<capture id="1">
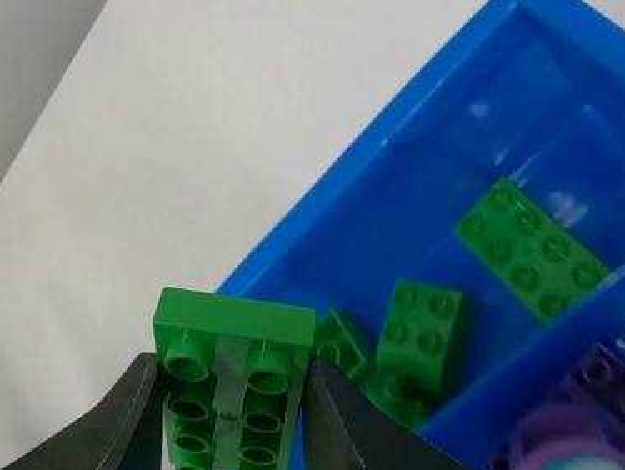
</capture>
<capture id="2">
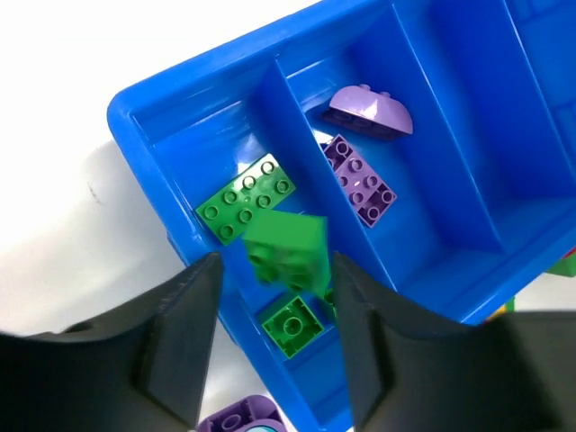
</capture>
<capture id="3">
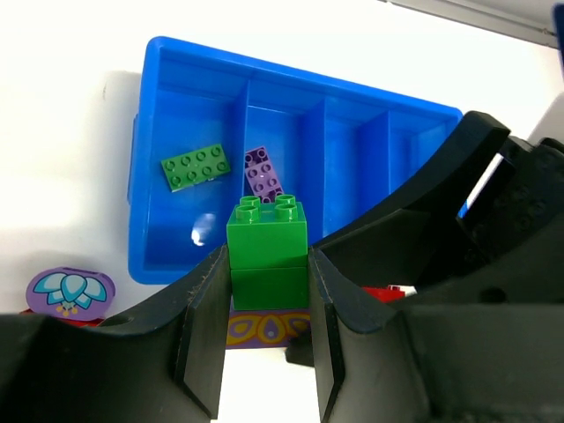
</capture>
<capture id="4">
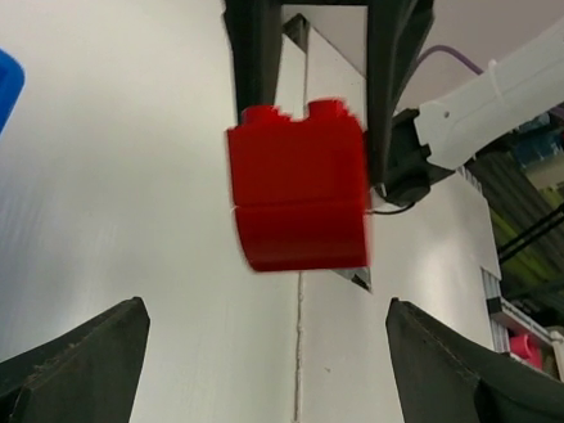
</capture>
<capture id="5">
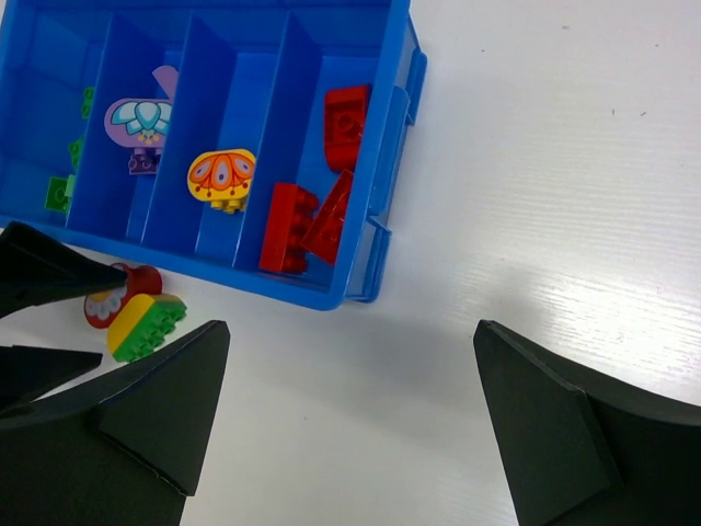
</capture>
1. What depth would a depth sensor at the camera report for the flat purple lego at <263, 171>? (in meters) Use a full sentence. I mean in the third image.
The flat purple lego at <263, 171> is at a depth of 0.360 m.
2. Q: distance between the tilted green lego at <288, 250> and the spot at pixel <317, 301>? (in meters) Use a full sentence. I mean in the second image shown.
distance from the tilted green lego at <288, 250> to the spot at pixel <317, 301> is roughly 0.127 m
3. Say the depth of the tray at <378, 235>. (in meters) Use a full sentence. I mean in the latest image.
Seen from the camera, the tray at <378, 235> lies at a depth of 0.297 m.
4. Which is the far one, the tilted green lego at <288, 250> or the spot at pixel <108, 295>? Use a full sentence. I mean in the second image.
Between the tilted green lego at <288, 250> and the spot at pixel <108, 295>, the more distant from the lens is the spot at pixel <108, 295>.
